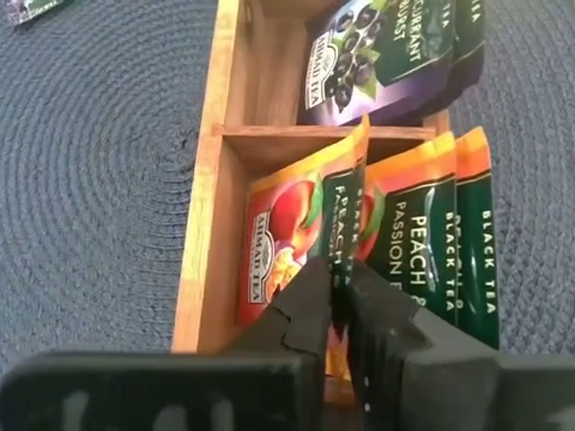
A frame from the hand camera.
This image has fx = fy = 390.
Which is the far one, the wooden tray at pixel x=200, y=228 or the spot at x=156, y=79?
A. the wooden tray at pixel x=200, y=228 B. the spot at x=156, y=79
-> B.
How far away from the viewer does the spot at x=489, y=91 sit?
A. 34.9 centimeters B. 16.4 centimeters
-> B.
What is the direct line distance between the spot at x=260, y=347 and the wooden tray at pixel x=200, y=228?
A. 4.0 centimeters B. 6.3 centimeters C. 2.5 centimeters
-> B.
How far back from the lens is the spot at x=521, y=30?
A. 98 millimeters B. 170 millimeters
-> B.
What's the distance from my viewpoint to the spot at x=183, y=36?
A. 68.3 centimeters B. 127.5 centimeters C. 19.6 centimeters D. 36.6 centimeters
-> C.
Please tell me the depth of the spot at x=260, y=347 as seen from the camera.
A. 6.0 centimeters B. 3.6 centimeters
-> A.
